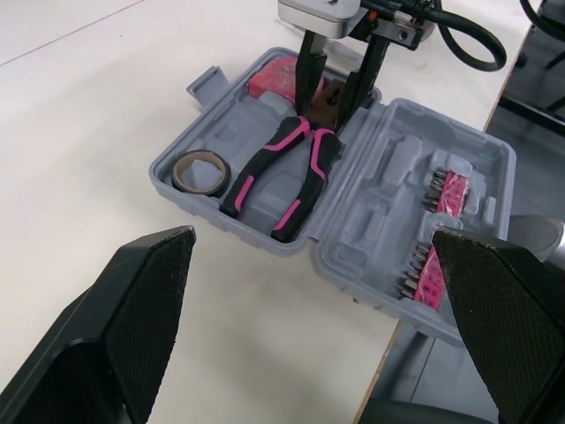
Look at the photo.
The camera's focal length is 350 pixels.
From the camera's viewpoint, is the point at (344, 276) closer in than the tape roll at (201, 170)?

Yes

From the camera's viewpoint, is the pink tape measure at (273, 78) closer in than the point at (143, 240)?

No

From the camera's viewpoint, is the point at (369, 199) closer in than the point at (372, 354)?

No

